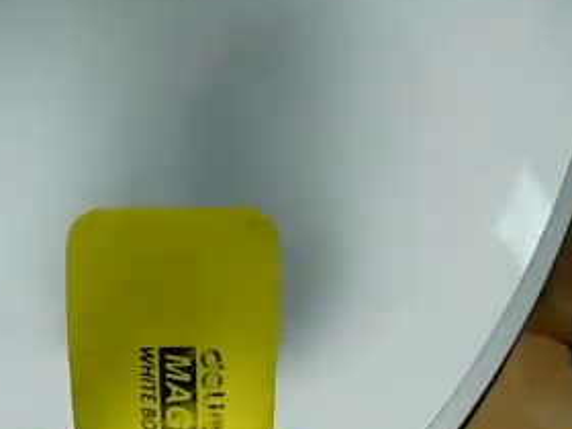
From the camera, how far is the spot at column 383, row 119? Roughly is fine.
Approx. 8 in.

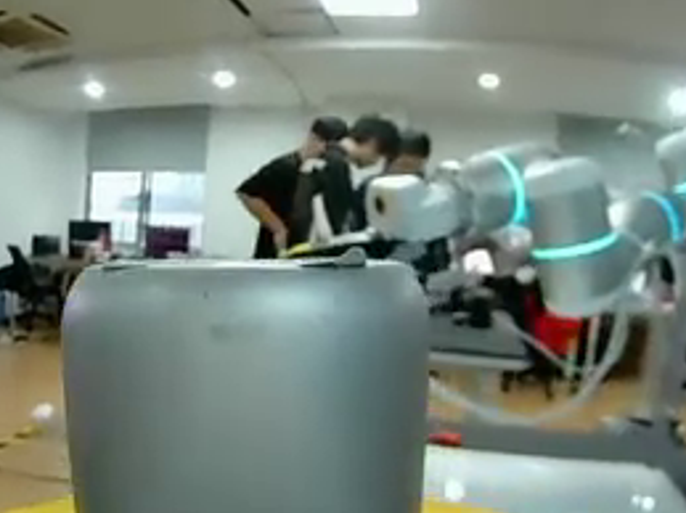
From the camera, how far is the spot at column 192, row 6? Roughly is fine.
Approx. 136 in.

